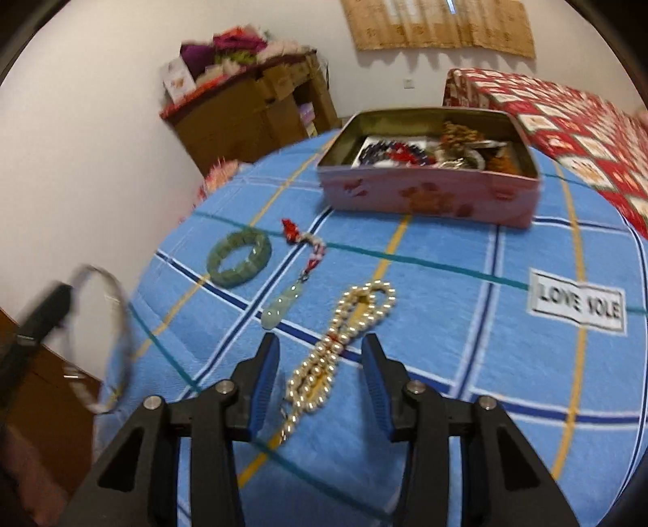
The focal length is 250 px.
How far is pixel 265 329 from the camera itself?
175 millimetres

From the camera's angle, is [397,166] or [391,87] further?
[391,87]

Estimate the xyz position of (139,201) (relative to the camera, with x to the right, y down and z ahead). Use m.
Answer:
(-0.843, -0.359, 0.928)

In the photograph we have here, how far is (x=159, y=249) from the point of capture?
0.302 metres

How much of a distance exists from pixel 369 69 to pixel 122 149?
1832 mm

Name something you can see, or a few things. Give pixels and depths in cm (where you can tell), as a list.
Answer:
- green jade bracelet (238, 260)
- pink tin (429, 199): 17.6 cm
- red cord (315, 255)
- pearl bead string (344, 341)

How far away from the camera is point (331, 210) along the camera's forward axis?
23.7cm

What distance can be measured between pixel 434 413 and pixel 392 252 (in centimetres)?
13.4

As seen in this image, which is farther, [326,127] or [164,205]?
[326,127]

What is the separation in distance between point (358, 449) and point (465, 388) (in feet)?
0.215

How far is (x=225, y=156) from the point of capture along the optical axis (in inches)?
45.31

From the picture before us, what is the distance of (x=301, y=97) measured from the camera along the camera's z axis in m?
1.427

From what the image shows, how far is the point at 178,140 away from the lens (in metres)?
1.082

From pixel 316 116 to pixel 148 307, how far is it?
72.67 inches

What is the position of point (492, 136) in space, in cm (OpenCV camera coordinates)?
(21.0, -16.8, 20.5)

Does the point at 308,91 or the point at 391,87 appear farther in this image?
the point at 391,87

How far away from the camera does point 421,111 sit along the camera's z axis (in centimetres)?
23.3

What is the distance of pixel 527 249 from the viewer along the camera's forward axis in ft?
0.444
